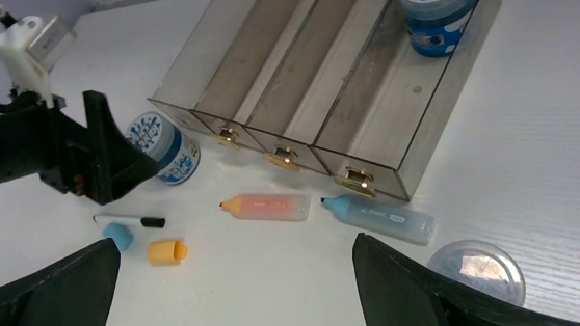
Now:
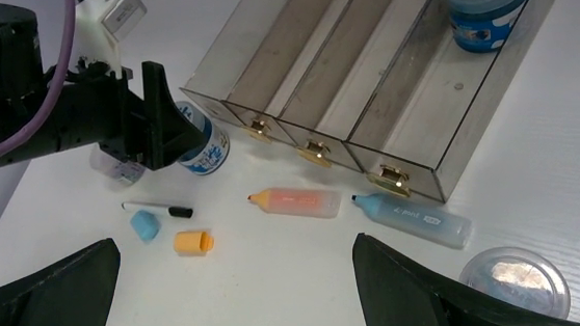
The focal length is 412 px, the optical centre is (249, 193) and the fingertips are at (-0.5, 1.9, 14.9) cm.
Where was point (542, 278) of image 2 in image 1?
[499, 268]
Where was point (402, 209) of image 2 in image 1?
[369, 209]
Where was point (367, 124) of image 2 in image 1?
[332, 128]
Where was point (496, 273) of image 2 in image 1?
[457, 266]
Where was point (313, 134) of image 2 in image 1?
[281, 140]
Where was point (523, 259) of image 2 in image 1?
[482, 251]
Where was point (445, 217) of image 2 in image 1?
[409, 215]
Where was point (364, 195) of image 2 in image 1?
[332, 197]
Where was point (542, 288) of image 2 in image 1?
[500, 278]
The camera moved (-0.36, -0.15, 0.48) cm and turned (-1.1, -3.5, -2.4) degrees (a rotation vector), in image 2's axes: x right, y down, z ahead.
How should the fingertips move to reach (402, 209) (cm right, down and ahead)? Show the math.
Same point in image 1: (369, 209)
Lens distortion: small
Corrected for the turn = (369, 209) rotated by (1.1, 3.5, 2.4) degrees = (396, 207)
Parallax in x = 396 − 402 = -6 px, too small to triangulate
Depth by eye ≈ 34.7 cm
Right of the camera = (x − centre x) × depth / focal length = (402 − 249) × 34.7 / 412 = 12.9 cm
Down from the camera = (y − centre y) × depth / focal length = (209 − 193) × 34.7 / 412 = 1.3 cm
Offset = (right, down, depth) − fingertips = (12.9, 1.3, 34.7) − (-0.5, 1.9, 14.9) = (13.4, -0.6, 19.8) cm
Between the fingers? no
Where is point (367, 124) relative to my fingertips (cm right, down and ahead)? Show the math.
Same point in image 1: (332, 128)
Lens distortion: small
Corrected for the turn = (332, 128) rotated by (1.1, 3.5, 2.4) degrees = (362, 123)
Parallax in x = 362 − 367 = -5 px, too small to triangulate
Depth by eye ≈ 35.6 cm
Right of the camera = (x − centre x) × depth / focal length = (367 − 249) × 35.6 / 412 = 10.2 cm
Down from the camera = (y − centre y) × depth / focal length = (124 − 193) × 35.6 / 412 = -6.0 cm
Offset = (right, down, depth) − fingertips = (10.2, -6.0, 35.6) − (-0.5, 1.9, 14.9) = (10.7, -7.9, 20.7) cm
Between the fingers? no
